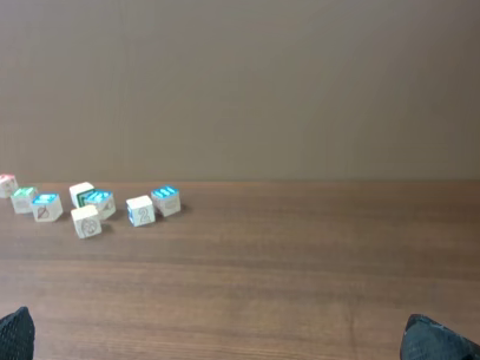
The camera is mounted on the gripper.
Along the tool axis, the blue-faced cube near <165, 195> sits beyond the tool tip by 41.4 cm.
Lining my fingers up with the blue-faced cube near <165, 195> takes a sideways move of 7.6 cm to the left.
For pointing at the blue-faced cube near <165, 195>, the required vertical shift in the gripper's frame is down.
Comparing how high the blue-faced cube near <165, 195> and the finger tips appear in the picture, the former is higher.
